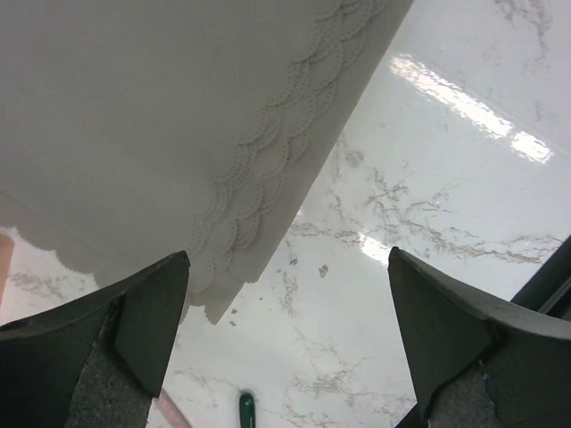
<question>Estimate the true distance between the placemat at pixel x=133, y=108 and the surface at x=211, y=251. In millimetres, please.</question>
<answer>Estimated: 121 mm.</answer>
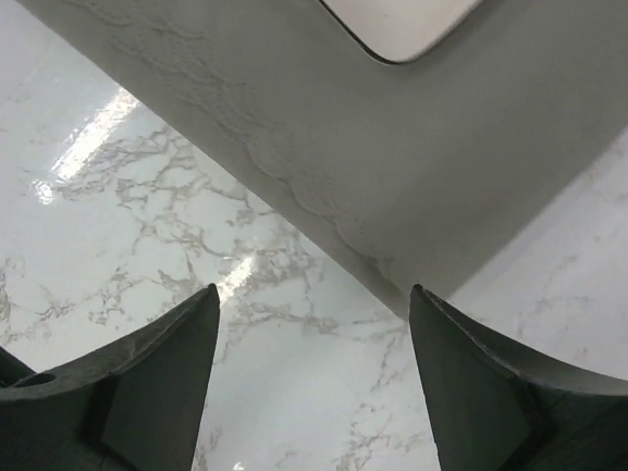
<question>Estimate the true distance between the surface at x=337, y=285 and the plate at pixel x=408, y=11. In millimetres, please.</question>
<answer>Estimated: 162 mm.</answer>
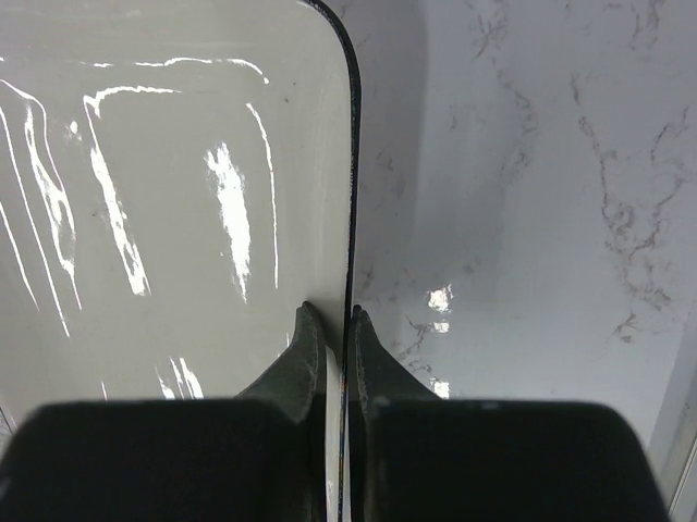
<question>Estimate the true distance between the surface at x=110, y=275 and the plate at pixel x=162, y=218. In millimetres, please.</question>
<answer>Estimated: 39 mm.</answer>
